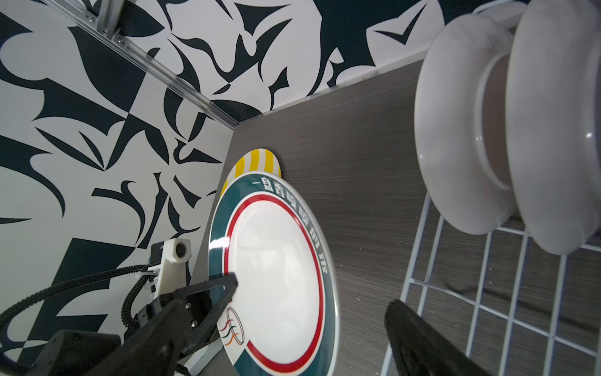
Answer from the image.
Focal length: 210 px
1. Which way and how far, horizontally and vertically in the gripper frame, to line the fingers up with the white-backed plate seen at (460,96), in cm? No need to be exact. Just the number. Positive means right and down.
(13, -8)
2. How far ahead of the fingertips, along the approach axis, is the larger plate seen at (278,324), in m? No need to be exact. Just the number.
0.07
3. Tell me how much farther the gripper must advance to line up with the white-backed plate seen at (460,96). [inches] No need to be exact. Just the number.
5
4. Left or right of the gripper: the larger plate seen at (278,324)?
left
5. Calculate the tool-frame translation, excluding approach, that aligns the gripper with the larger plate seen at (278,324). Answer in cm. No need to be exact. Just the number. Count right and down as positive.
(-2, 12)
